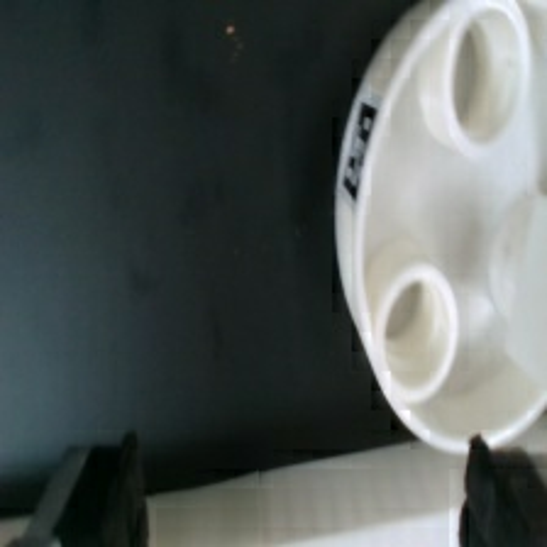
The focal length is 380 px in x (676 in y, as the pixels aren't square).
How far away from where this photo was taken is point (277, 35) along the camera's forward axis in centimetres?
15.1

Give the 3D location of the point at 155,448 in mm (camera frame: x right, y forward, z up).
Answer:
(-57, 181, -47)

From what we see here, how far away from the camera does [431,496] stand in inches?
6.64

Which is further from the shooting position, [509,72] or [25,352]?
[25,352]

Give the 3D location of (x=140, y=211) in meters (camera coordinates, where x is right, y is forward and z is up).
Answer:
(-0.057, 0.160, 0.013)

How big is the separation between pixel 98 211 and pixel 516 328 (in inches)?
6.53

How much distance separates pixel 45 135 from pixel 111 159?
2.5cm

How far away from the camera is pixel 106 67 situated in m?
0.148

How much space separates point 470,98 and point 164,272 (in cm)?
13.2

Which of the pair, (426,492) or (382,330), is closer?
(382,330)

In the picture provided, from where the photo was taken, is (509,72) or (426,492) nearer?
(509,72)

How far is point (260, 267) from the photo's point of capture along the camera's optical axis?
0.169 meters

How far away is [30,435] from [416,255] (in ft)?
0.569

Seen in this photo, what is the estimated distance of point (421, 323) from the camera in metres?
0.164

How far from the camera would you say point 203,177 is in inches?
6.27

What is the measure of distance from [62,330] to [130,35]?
0.254 feet

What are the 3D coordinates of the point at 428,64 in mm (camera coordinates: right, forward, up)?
(55, 140, 42)

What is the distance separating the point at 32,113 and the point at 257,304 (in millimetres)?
98

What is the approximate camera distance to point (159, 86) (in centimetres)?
15.1

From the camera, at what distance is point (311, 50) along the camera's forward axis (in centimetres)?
15.3

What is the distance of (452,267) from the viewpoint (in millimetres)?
167
